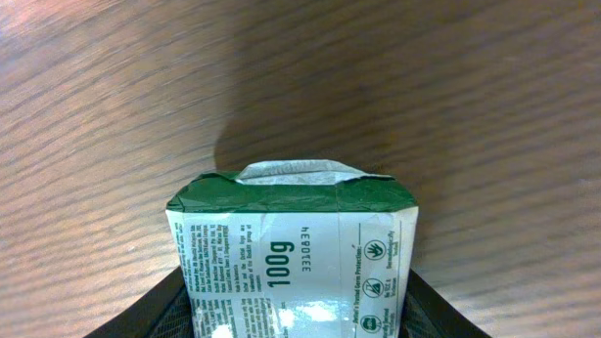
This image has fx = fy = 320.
distance from camera to the spot at pixel (594, 86), in cm? Number only. 7.8
If I drew a straight line from the spot at pixel (402, 301) to the spot at pixel (10, 308), how long would it be, in cm? Number only. 15.2
what depth is the spot at pixel (402, 301) at
Report lengths in cm. Number only. 6.9
